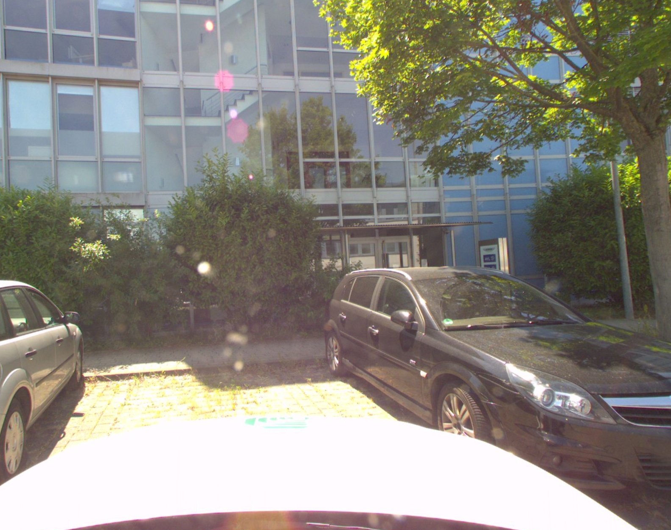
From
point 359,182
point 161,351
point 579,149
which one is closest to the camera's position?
point 161,351

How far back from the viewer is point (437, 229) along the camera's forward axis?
48.9 ft

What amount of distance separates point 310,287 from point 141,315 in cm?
362

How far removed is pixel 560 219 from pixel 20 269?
518 inches

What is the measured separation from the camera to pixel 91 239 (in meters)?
7.54

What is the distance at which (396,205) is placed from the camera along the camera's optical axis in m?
14.8

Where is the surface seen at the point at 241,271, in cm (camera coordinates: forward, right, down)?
(820, -196, 14)

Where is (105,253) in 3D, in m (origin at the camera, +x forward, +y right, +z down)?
(6.75, -4.09, -0.19)

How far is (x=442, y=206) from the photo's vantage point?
14.5m

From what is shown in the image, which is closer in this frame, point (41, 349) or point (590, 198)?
point (41, 349)

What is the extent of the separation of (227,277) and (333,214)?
7614 millimetres

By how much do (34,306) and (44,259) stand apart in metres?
3.97

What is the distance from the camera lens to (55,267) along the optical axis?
6.84 m

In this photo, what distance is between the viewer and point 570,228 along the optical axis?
12.1 m

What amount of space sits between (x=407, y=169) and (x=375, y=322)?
412 inches

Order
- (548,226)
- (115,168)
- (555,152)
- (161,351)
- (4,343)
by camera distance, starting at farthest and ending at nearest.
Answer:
(555,152) → (548,226) → (115,168) → (161,351) → (4,343)

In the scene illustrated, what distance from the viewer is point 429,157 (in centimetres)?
779

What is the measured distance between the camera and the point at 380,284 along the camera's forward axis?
4879 mm

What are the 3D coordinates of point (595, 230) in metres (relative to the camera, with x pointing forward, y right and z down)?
(11.64, 6.45, -0.88)

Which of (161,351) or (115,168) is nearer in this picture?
(161,351)

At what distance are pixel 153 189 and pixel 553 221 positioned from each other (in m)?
11.6

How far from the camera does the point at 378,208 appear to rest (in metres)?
14.9

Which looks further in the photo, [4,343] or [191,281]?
[191,281]
